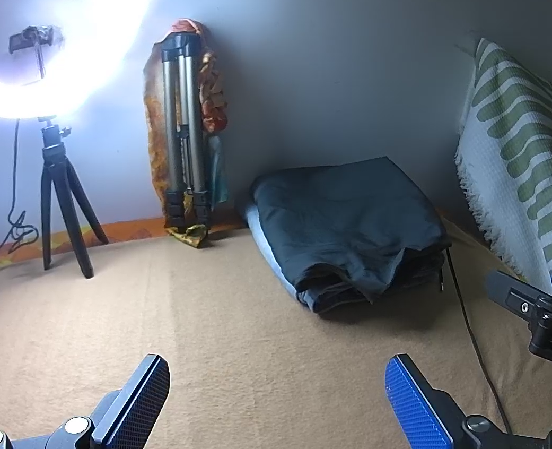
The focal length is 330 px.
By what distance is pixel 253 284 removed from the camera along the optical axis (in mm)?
385

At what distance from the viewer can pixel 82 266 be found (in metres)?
0.37

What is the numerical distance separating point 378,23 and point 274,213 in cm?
38.8

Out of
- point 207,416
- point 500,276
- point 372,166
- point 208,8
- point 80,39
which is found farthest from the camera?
point 372,166

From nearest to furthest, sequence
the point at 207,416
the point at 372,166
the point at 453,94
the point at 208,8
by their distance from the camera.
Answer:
the point at 207,416 → the point at 208,8 → the point at 372,166 → the point at 453,94

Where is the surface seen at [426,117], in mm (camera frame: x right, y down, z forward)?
(298, -223, 576)

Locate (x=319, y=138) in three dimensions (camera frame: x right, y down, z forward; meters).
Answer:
(0.074, -0.149, 0.540)

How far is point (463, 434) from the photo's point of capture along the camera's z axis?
2.23 inches

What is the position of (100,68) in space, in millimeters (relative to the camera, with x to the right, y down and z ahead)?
(-244, -227, 370)

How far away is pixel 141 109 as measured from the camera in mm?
421

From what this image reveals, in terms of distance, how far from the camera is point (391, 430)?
218 millimetres

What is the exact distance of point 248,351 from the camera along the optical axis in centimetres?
29.3

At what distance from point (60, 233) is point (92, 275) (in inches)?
5.13

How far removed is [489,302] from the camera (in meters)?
0.38

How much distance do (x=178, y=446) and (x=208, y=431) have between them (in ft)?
0.09

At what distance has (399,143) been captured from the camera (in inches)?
23.11

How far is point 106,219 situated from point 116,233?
40 mm

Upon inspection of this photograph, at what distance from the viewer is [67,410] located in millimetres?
212

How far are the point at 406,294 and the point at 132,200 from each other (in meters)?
0.43

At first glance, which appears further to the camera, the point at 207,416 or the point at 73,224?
the point at 73,224

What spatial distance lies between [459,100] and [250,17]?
45.7 cm

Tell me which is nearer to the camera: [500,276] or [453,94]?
[500,276]

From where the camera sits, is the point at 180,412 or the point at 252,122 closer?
the point at 180,412
